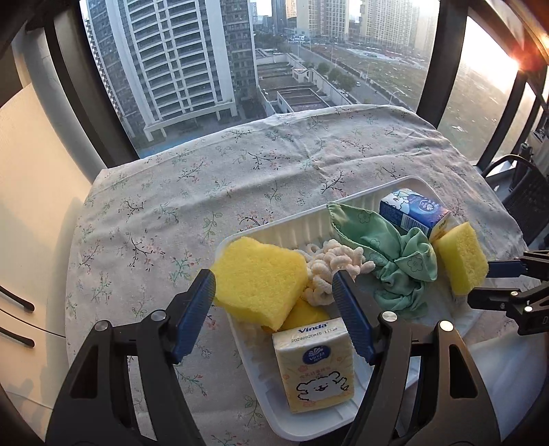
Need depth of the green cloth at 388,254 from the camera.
0.177 metres
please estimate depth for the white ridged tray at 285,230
0.210 metres
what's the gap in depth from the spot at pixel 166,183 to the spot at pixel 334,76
0.282 metres
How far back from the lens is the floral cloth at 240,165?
0.301 metres
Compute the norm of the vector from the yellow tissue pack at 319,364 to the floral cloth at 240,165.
0.268 metres
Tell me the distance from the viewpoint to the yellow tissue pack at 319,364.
0.116 metres
